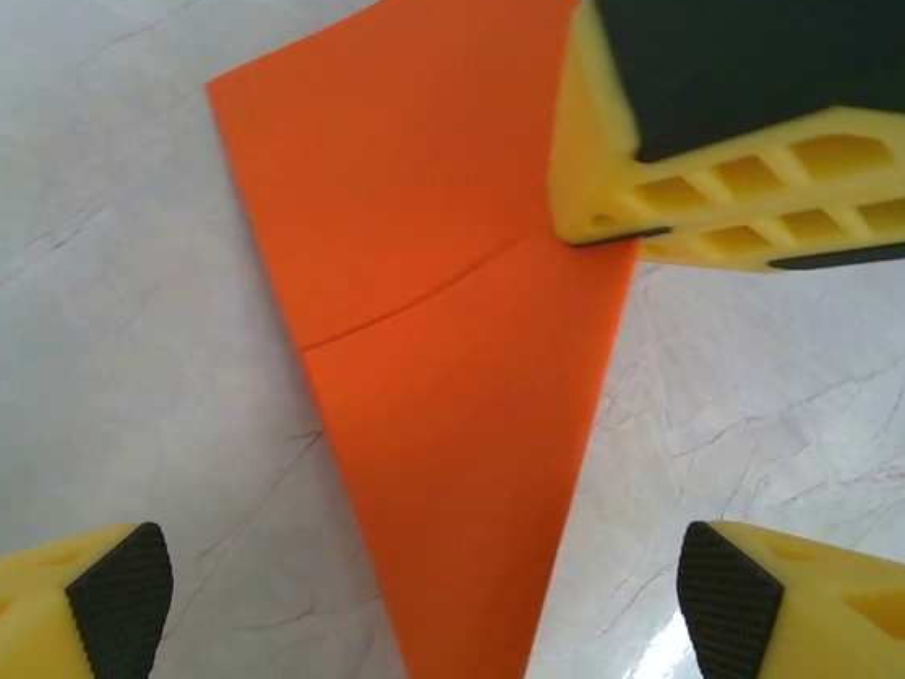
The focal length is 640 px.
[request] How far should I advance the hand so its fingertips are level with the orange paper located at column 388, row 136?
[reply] Roughly 0.120 metres ahead of the tips.
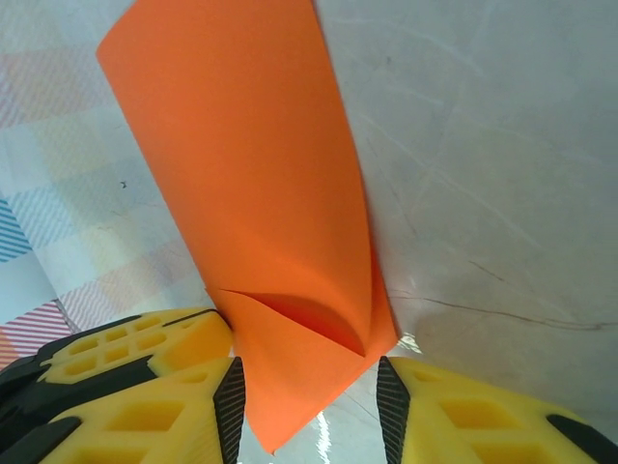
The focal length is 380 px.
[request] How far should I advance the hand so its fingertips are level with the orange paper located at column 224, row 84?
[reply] Roughly 0.036 metres ahead of the tips.
